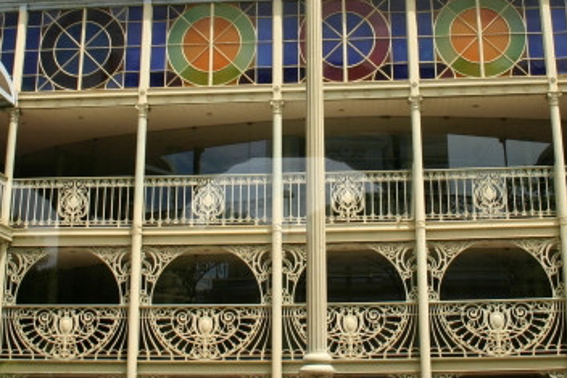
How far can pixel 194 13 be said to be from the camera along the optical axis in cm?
1969

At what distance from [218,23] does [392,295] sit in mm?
6669

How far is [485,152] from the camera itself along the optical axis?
20543mm

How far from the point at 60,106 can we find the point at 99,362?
16.7 feet

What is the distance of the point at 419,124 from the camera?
1847 cm

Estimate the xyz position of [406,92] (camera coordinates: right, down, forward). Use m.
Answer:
(2.41, -1.89, 18.80)

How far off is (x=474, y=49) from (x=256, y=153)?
16.8 feet

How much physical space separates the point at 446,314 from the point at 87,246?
23.1 feet

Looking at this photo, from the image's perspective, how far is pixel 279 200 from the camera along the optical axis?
60.8 ft

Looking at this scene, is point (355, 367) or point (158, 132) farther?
point (158, 132)

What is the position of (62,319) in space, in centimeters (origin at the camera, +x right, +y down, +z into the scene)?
(-419, 246, 1858)

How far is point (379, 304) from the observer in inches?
714

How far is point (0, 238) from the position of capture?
18.8m

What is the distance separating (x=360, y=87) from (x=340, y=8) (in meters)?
1.81

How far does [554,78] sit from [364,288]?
5.77m

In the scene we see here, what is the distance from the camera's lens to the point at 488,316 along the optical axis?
58.9 feet

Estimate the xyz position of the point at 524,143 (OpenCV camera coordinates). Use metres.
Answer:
(5.14, -0.96, 20.57)

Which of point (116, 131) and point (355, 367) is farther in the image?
point (116, 131)

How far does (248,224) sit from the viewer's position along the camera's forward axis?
18.7 m

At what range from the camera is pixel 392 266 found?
66.4 ft
